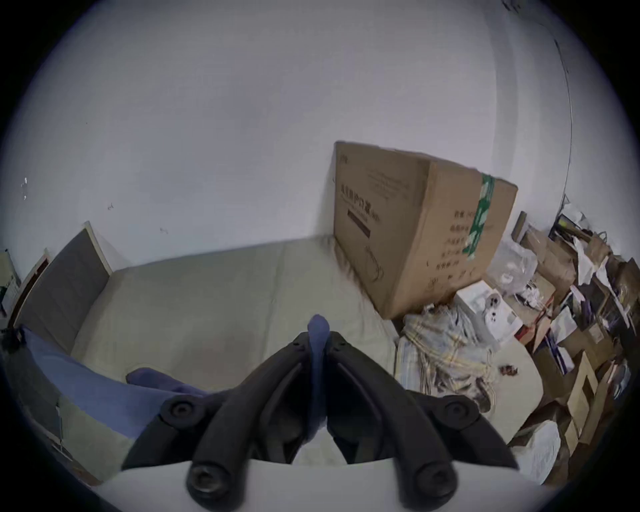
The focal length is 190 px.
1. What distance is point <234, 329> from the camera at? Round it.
About 54 cm.
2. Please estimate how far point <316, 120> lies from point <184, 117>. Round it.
Looks like 59 cm.
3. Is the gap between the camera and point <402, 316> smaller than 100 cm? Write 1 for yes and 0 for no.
1
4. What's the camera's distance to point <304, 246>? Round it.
It's roughly 95 cm from the lens.
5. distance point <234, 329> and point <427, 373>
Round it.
Approximately 58 cm.
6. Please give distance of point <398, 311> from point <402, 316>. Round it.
I get 4 cm.
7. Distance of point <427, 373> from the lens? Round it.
The camera is 39 cm from point <427, 373>.
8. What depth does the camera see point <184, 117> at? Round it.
The depth is 52 cm.
